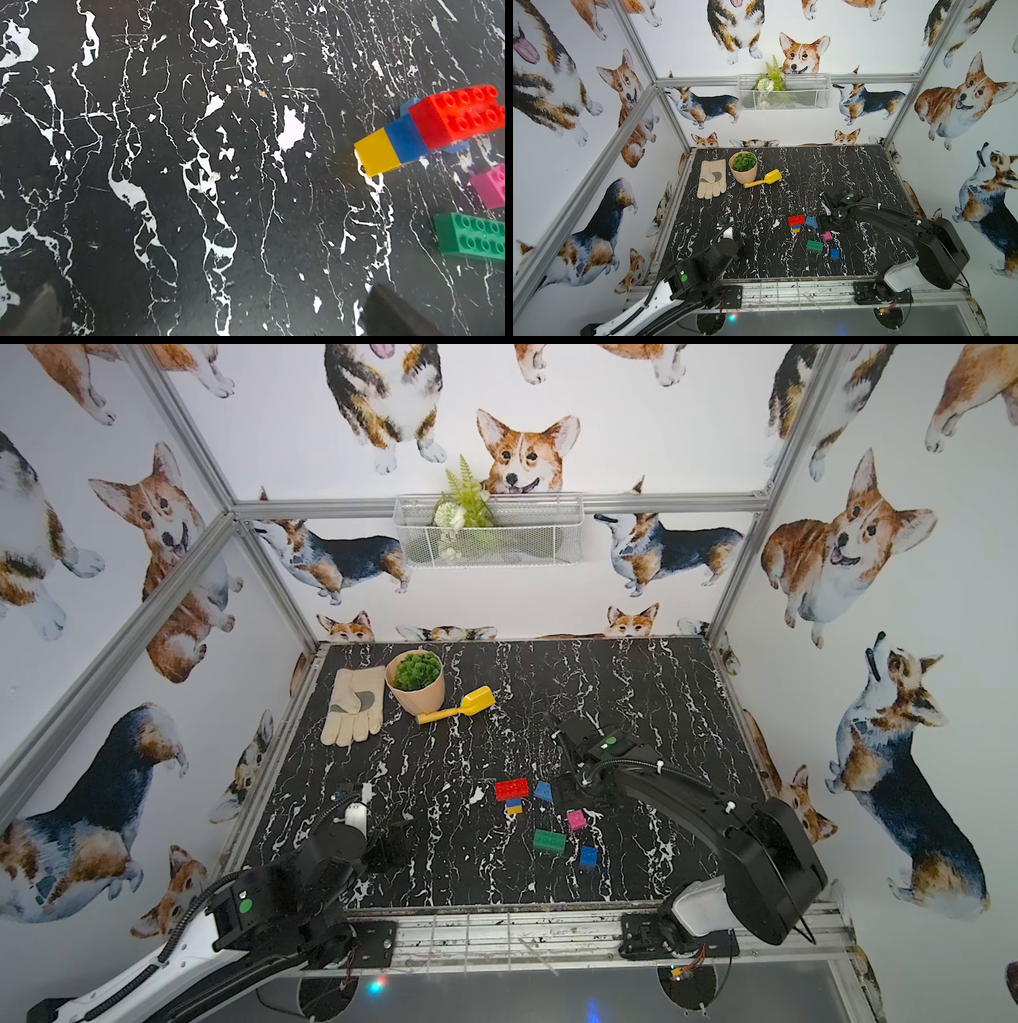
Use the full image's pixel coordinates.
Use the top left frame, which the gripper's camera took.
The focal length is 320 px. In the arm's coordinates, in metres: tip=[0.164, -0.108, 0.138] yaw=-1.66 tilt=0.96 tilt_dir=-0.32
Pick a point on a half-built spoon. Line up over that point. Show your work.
Half-built spoon: at (428, 131)
Going straight down, the gripper lands at: (154, 295)
Offset right in the image: about 0.168 m
Offset up in the image: about 0.093 m
Image right, in the arm's axes = (cos(yaw), sin(yaw)) = (cos(-1.66), sin(-1.66)) = (-0.089, -0.996)
Image up, in the arm's axes = (-sin(yaw), cos(yaw)) = (0.996, -0.089)
Move = offset right * image right + offset up * image up = 0.168 * (-0.089, -0.996) + 0.093 * (0.996, -0.089) = (0.078, -0.176) m
Goal = tip + move = (0.164, -0.108) + (0.078, -0.176) = (0.242, -0.284) m
Length of the move = sqrt(0.078^2 + (-0.176)^2) = 0.193 m
Lined up before moving (within 0.02 m)? 0.193 >= 0.02, so no
